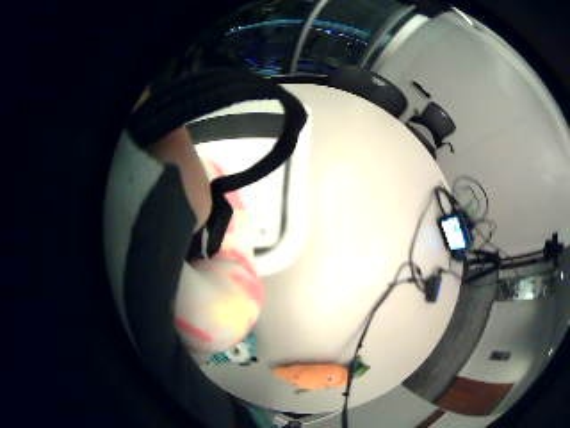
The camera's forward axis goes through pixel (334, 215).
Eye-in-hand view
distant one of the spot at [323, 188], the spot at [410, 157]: the spot at [410, 157]
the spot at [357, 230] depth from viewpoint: 13 inches
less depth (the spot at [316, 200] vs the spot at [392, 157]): the spot at [316, 200]
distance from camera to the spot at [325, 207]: 13 inches
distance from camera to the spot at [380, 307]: 12 inches
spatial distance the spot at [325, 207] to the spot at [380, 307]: 11 inches
